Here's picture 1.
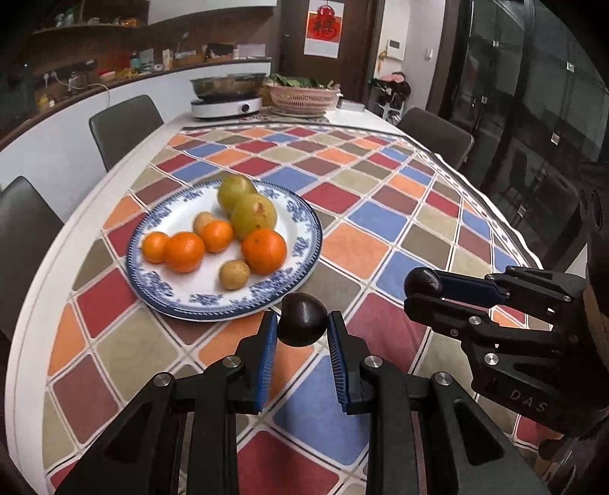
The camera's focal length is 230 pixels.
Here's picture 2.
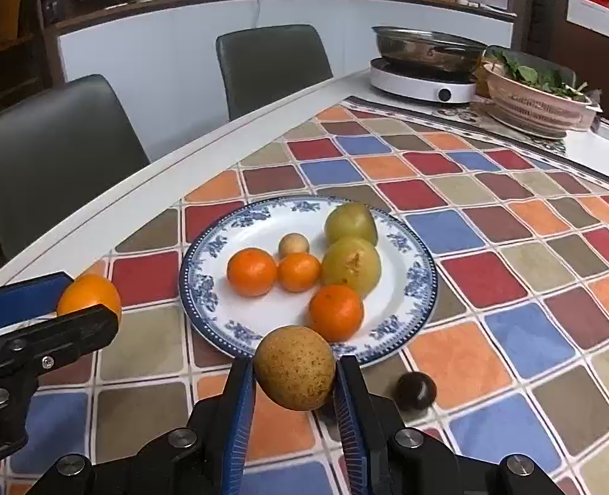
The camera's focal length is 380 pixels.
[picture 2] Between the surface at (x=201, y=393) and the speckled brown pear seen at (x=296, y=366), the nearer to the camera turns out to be the speckled brown pear seen at (x=296, y=366).
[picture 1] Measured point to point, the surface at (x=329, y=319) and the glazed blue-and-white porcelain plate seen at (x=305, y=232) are 14.5 centimetres apart.
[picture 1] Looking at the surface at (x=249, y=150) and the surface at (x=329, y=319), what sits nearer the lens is the surface at (x=329, y=319).
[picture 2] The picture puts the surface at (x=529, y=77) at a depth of 67.8 centimetres.
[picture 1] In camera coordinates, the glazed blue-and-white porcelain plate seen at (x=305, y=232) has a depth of 25.1 centimetres.
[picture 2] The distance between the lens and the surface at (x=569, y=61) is 161.2 centimetres.
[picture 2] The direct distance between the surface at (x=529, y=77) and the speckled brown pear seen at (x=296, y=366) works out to 87.6 centimetres.
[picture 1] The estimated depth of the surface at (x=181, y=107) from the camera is 139.8 centimetres.
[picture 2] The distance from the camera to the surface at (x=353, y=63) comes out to 189.3 centimetres.
